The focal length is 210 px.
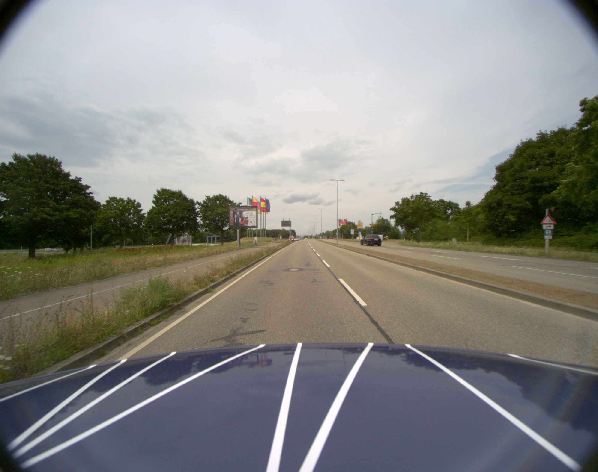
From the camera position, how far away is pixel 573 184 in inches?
596

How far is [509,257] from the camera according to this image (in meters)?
16.3

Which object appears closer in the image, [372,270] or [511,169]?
[372,270]

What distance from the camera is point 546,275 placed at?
8.33 m

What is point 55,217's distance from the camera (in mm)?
27319

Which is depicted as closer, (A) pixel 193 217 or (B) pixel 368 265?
(B) pixel 368 265

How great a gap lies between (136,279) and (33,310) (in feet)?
10.7

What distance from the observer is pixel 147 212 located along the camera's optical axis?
46708 mm

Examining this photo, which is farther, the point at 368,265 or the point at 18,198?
the point at 18,198

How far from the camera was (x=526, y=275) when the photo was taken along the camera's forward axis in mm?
8457

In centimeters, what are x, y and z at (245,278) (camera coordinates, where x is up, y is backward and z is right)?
(-168, -871, -228)

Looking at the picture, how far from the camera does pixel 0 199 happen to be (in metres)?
25.7

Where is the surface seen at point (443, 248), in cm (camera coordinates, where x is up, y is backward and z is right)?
(-126, -2566, 1745)

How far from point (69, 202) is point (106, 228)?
18.9m

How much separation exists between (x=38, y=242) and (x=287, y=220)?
4275cm

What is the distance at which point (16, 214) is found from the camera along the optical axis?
1127 inches

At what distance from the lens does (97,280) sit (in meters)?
7.44

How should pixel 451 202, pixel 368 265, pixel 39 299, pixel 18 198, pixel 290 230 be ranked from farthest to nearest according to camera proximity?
pixel 451 202
pixel 290 230
pixel 18 198
pixel 368 265
pixel 39 299

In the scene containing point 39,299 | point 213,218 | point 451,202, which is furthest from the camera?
point 451,202

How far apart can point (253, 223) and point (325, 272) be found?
19.2 meters

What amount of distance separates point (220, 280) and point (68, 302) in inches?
149

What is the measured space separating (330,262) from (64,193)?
40043mm

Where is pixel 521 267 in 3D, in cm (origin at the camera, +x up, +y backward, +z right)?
(-147, -1048, 1106)
